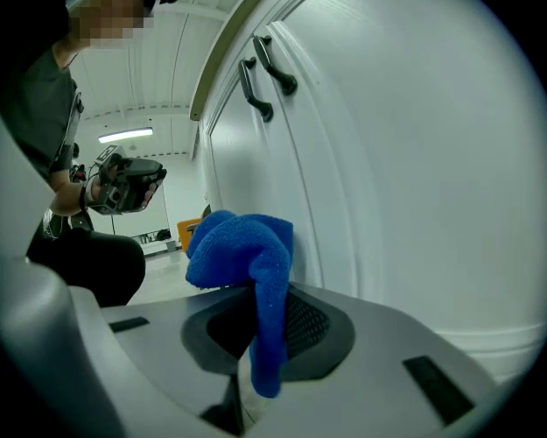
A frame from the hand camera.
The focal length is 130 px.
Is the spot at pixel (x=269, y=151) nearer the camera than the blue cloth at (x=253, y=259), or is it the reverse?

the blue cloth at (x=253, y=259)

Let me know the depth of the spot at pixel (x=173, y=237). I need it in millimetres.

3096 millimetres

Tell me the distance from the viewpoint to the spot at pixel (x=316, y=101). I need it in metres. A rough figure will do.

0.08 metres

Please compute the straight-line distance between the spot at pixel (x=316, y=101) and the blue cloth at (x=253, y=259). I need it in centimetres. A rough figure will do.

13 centimetres

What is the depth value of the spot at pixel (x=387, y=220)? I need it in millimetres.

65 millimetres

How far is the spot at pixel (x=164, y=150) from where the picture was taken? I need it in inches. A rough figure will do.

118 inches

